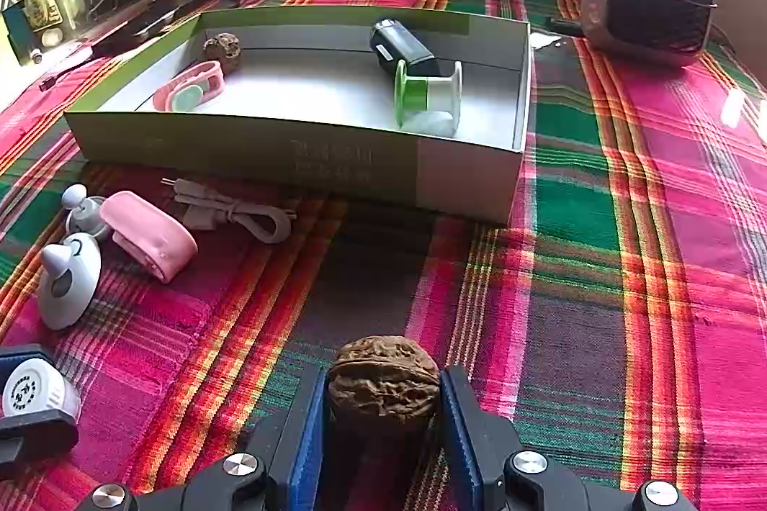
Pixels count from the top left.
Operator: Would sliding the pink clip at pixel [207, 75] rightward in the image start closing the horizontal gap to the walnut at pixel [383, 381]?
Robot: Yes
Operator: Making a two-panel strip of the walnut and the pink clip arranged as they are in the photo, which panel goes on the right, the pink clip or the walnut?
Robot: The walnut
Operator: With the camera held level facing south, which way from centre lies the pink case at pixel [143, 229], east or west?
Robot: East
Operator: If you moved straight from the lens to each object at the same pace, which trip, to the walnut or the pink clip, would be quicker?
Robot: The walnut
